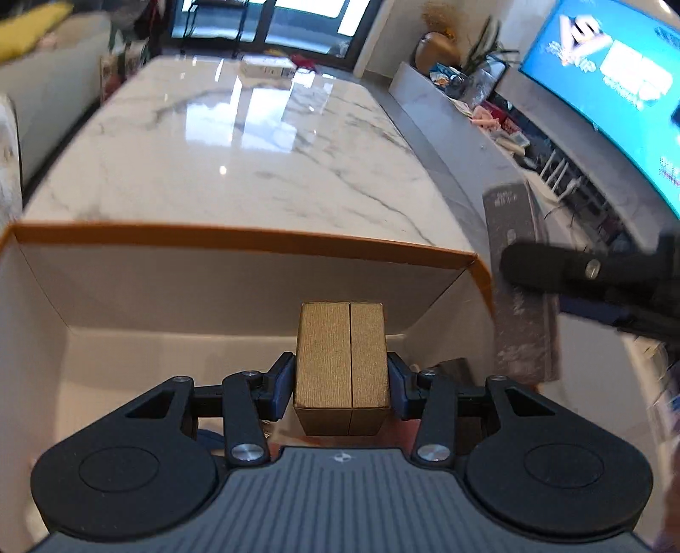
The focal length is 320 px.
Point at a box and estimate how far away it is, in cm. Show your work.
Position in the image: (341, 386)
Edges: (297, 369), (386, 369)
Span in the image = 386 - 297 = 89 px
Physical span ≈ 3.8 cm
Distance = focal length · physical span / span in the image = 320 · 3.8 / 89 = 13.7 cm
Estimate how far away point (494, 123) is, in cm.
136.2
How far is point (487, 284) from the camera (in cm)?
19.7
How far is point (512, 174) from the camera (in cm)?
117.7
